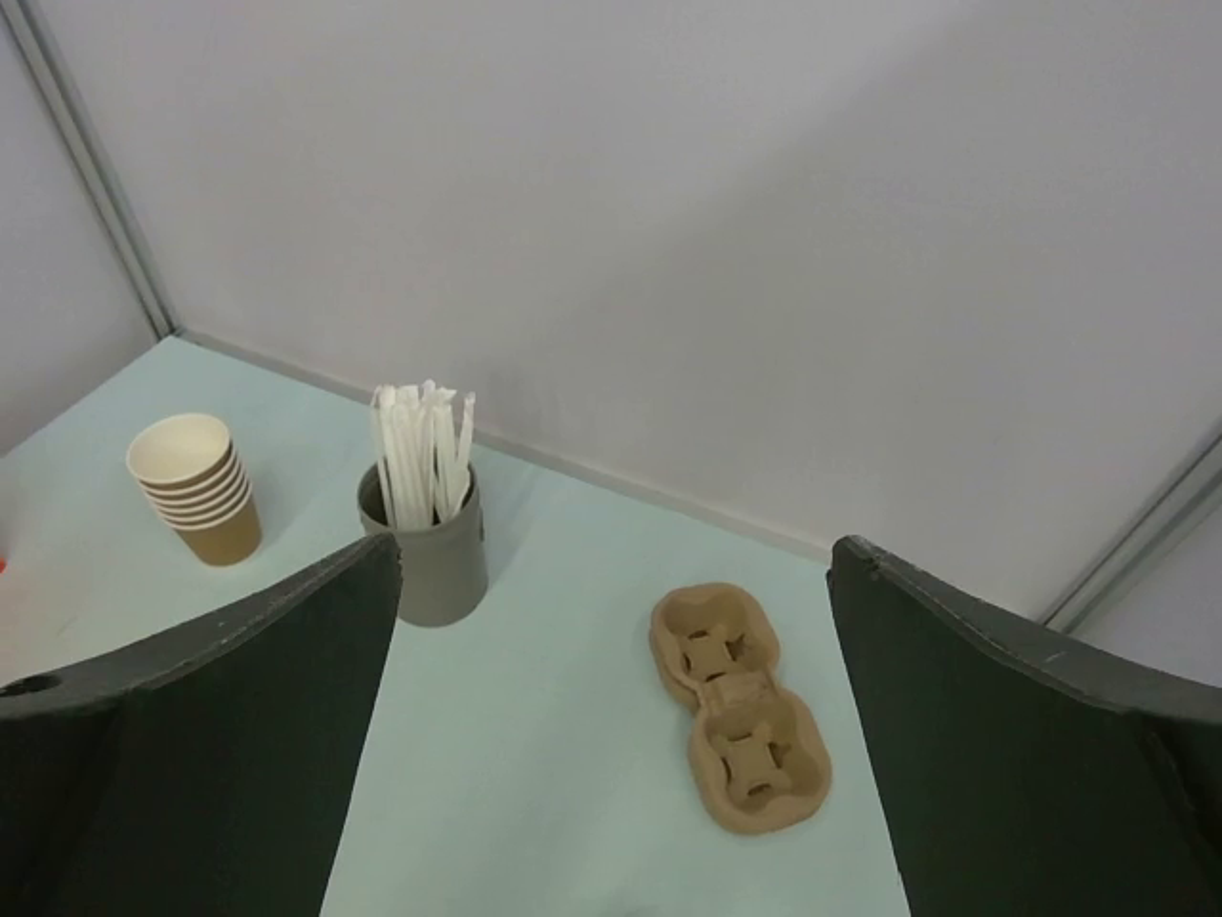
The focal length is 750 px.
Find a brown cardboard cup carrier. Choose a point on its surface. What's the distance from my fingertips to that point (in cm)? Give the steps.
Where the fingertips would meet: pixel (613, 548), depth ~ 14.9 cm
Brown cardboard cup carrier: pixel (757, 753), depth ~ 63.4 cm
Ahead = object depth - fingertip depth = 63.4 - 14.9 = 48.5 cm
Right of the fingertips ~ 11.8 cm
Down from the fingertips ~ 23.0 cm
Straight-line distance = sqrt(ahead**2 + right**2 + down**2) = sqrt(48.5**2 + 11.8**2 + 23.0**2) = 55.0 cm
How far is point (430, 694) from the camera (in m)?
0.694
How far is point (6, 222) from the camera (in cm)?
82.3
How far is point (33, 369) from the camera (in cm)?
90.2
